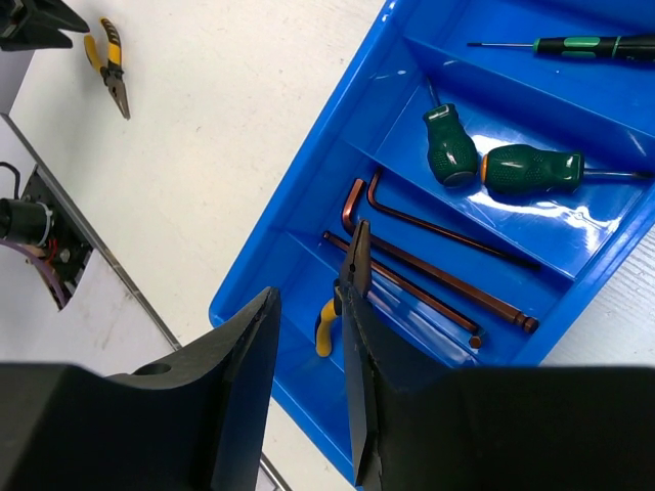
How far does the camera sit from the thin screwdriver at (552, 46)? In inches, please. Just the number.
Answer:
10.7
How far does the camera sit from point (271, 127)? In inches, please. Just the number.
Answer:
16.0
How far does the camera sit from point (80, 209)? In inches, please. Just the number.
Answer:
22.4
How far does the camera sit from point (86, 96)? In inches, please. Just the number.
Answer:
23.0
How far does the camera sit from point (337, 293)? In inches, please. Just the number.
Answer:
10.7
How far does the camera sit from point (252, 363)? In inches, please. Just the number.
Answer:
3.8
